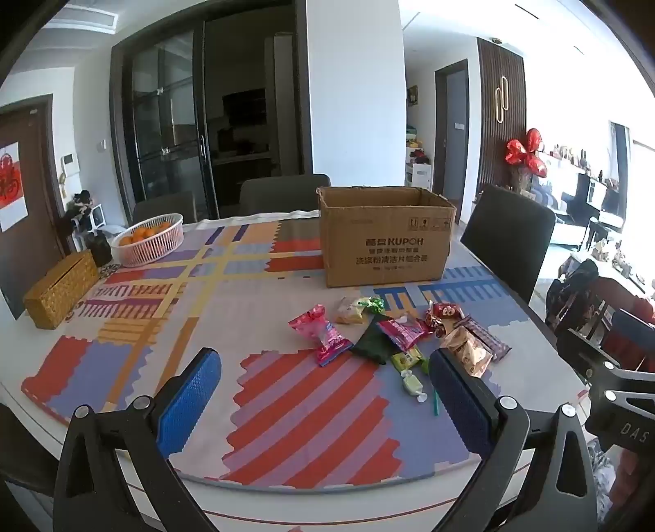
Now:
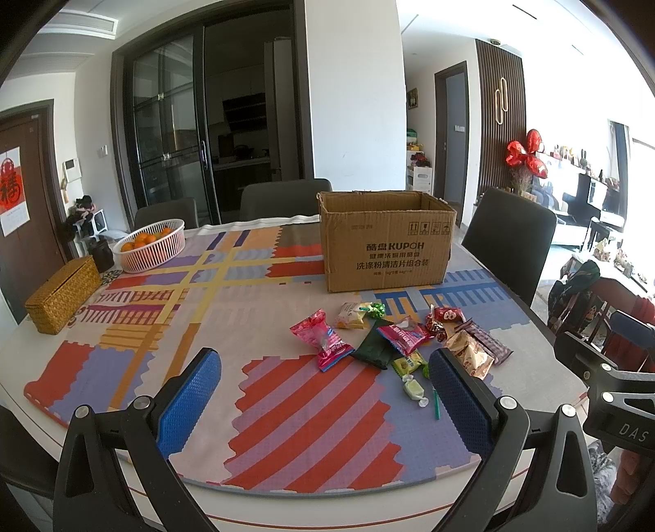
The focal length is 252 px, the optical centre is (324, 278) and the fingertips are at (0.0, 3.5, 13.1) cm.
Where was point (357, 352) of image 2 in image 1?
[356, 347]
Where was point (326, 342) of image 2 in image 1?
[325, 337]
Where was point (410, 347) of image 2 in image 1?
[409, 342]
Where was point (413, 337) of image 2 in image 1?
[412, 332]
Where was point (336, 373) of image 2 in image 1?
[335, 367]
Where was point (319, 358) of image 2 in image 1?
[317, 352]
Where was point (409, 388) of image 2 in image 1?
[407, 384]
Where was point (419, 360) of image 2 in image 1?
[418, 356]
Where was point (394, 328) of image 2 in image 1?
[393, 323]
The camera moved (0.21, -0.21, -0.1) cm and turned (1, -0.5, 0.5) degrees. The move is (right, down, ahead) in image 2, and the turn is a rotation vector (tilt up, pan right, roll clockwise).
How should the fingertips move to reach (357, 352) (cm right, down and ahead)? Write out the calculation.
Match in image 1: (356, 347)
Lens distortion: small
With the camera's turn undone = (356, 347) rotated by (-1, 0.5, -0.5) degrees = (359, 352)
Disparity in x = 359 - 357 = 2 px, too small to triangulate
Depth ~ 31.7 cm
Right of the camera ~ 4.3 cm
Down from the camera ~ 9.7 cm
Offset = (right, down, depth) - fingertips = (4.3, 9.7, 31.7) - (0.0, 3.5, 13.1) = (4.3, 6.2, 18.6) cm
Would closing now pinch that exact spot? no
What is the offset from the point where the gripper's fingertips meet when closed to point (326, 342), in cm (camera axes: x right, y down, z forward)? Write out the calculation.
Match in image 1: (325, 337)
Lens distortion: small
With the camera's turn undone = (325, 337) rotated by (-1, 0.5, -0.5) degrees = (328, 342)
Disparity in x = 328 - 326 = 2 px, too small to triangulate
Depth ~ 31.5 cm
Right of the camera ~ 0.3 cm
Down from the camera ~ 8.2 cm
Offset = (right, down, depth) - fingertips = (0.3, 8.2, 31.5) - (0.0, 3.5, 13.1) = (0.3, 4.7, 18.4) cm
Would closing now pinch that exact spot? no
